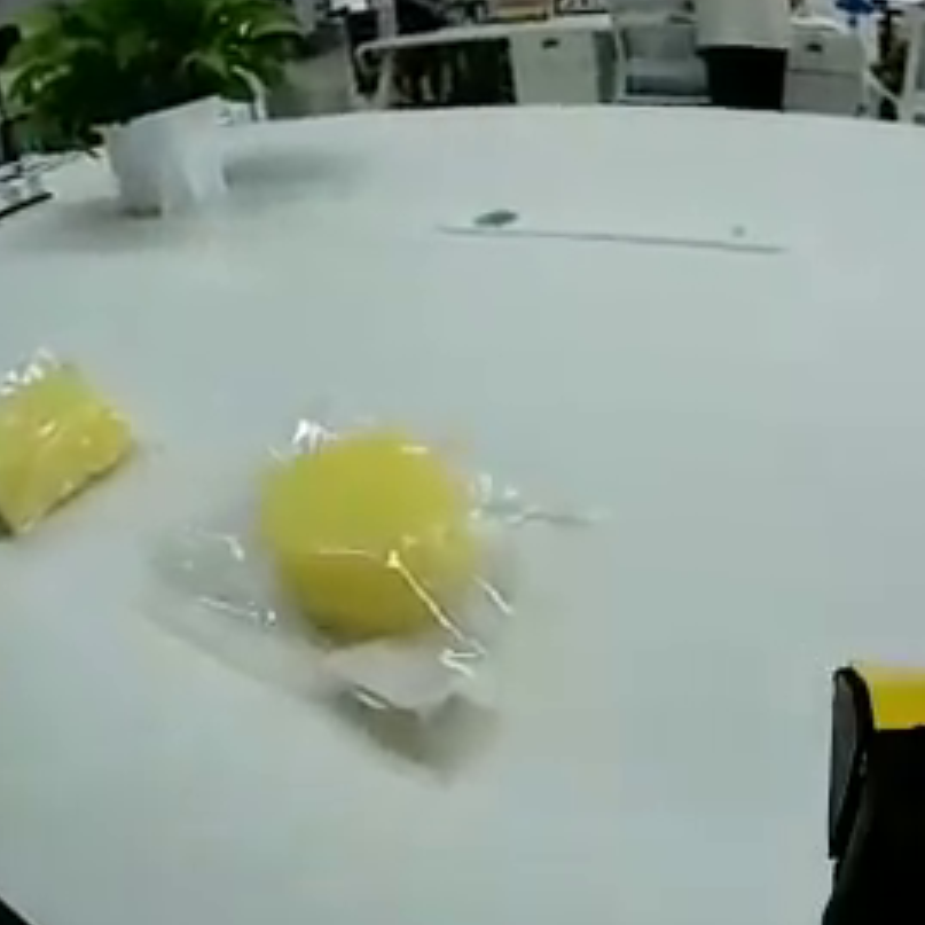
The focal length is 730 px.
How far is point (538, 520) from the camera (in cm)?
29.5
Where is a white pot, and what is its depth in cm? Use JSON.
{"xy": [166, 156], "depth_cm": 80.8}
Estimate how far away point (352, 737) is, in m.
0.213
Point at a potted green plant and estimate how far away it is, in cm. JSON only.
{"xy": [128, 67], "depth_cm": 73.9}
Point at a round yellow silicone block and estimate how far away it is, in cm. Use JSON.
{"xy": [366, 517], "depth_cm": 25.3}
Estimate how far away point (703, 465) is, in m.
0.307
